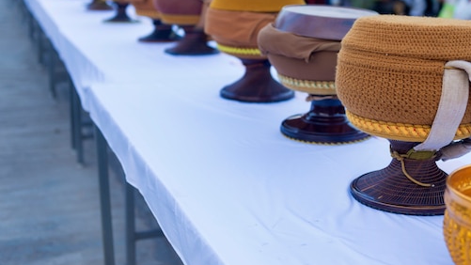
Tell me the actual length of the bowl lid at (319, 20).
My estimate is 0.21 metres.
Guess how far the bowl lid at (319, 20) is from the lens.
Around 2.10 metres.
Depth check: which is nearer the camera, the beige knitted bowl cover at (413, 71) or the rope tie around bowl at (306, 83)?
The beige knitted bowl cover, by the look of it.
